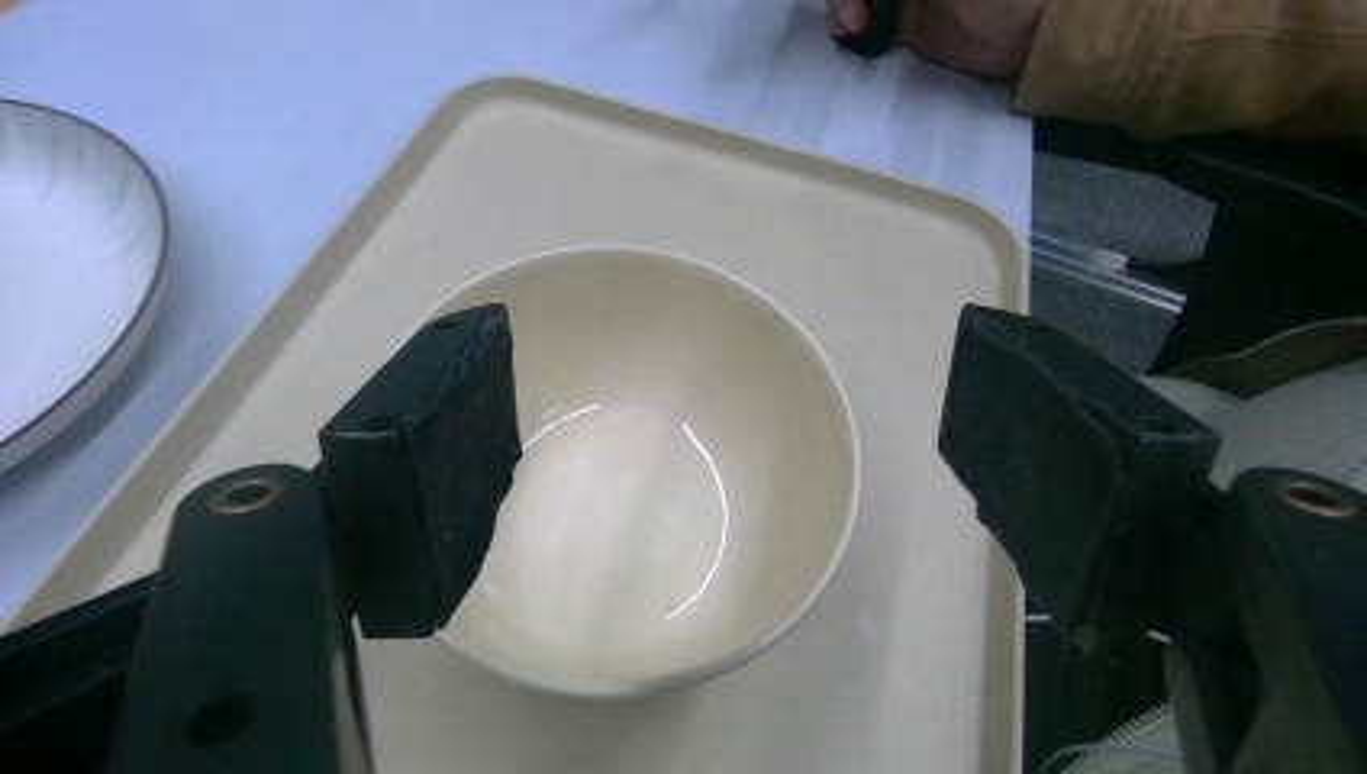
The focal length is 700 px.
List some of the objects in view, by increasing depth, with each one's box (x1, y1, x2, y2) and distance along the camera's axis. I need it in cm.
1. beige tray: [10, 81, 1025, 774], 20.9 cm
2. cream bowl: [429, 248, 861, 697], 23.1 cm
3. white plate: [0, 103, 168, 471], 25.6 cm

